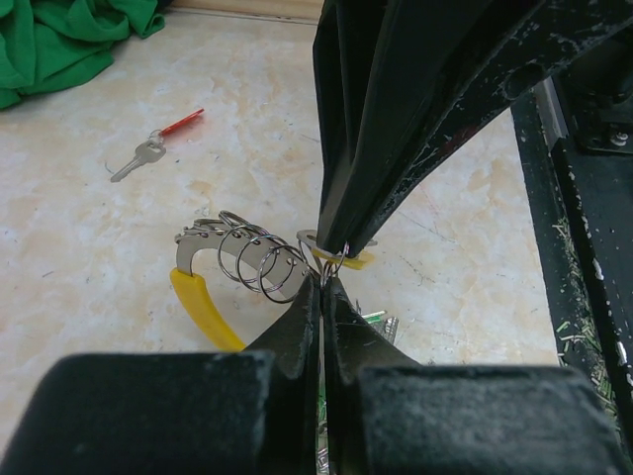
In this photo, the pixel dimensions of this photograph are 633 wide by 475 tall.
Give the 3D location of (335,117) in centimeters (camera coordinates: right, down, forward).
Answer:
(0.5, -4.3, 13.8)

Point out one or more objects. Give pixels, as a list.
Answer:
- keyring [247,259]

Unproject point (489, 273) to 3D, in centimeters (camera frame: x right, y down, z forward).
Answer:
(12.5, 2.6, 28.6)

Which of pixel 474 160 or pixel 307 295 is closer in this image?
pixel 307 295

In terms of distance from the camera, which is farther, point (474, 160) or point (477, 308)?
point (474, 160)

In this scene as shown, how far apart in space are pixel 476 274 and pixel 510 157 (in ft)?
0.437

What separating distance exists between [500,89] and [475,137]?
299 millimetres

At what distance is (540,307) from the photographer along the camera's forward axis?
0.272 metres

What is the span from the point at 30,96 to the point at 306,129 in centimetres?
27.5

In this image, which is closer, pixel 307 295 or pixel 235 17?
pixel 307 295

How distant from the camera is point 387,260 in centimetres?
28.9

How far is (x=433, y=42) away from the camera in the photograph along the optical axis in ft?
0.272

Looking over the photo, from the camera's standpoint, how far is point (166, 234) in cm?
29.6

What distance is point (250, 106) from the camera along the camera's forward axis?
0.377 m

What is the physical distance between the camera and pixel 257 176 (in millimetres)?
329

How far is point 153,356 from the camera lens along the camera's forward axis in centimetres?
3.5

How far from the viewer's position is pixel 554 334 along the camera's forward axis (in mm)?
262

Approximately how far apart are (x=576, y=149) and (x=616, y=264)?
0.397ft
